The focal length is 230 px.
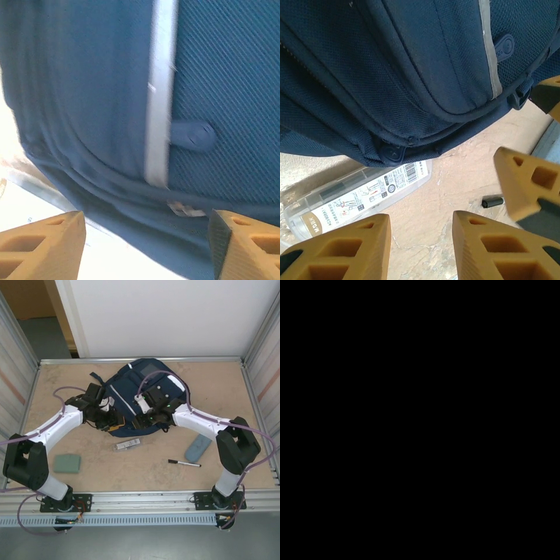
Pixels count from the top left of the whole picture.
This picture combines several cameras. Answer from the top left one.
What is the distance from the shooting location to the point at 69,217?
8.4 cm

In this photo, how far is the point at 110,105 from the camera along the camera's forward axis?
0.119 metres

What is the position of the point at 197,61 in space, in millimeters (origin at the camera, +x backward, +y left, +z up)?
(-106, -27, 37)

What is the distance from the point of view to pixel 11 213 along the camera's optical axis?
21.4 centimetres

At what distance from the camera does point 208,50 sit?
10.5cm

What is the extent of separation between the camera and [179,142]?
0.106m

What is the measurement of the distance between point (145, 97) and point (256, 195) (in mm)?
67

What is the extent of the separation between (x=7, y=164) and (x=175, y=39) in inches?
7.73

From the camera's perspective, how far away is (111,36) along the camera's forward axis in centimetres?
11.6

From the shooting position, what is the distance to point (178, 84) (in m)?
0.108

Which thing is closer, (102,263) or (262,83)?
(262,83)

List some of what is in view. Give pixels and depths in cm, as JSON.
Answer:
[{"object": "fabric", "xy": [241, 70], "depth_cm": 10.1}]

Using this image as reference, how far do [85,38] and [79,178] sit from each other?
2.96 inches

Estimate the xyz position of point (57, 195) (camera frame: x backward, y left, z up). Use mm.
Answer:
(-201, 71, -48)

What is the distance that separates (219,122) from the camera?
0.103 m

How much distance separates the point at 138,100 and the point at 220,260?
7.6 centimetres

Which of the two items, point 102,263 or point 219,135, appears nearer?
point 219,135
